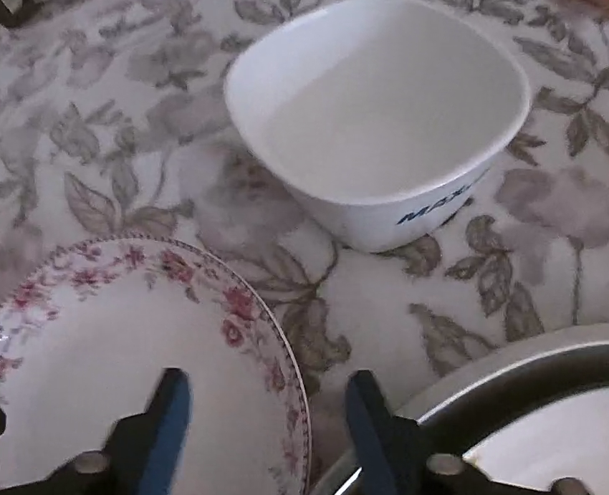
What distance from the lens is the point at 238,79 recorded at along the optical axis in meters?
0.171

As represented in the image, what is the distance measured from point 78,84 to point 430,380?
327 millimetres

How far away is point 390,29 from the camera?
7.35 inches

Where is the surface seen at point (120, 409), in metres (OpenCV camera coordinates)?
(-0.082, 0.074, 0.177)

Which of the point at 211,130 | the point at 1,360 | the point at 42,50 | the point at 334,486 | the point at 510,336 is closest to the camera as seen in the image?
the point at 334,486

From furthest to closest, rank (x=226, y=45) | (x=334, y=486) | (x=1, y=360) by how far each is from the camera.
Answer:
(x=226, y=45)
(x=1, y=360)
(x=334, y=486)

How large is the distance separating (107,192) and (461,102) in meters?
0.196

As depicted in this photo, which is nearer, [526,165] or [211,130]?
[526,165]

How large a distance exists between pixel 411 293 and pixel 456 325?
0.91 inches

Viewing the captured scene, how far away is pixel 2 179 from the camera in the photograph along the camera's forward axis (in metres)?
0.273

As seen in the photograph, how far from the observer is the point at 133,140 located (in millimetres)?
254

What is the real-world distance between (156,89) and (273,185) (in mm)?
129

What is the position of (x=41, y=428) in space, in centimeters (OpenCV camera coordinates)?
(-13.1, 9.1, 17.9)

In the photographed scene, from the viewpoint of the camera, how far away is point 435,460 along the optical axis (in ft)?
0.257

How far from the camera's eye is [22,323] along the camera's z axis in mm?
190

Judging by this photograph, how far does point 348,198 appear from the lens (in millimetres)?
133

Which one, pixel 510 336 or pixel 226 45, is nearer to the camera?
pixel 510 336

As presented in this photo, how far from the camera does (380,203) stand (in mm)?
131

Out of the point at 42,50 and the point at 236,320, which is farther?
the point at 42,50

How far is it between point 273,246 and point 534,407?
130 millimetres

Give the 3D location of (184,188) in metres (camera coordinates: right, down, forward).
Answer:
(-0.063, -0.032, 0.227)

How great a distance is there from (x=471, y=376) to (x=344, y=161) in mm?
124

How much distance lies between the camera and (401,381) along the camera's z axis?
6.41 inches
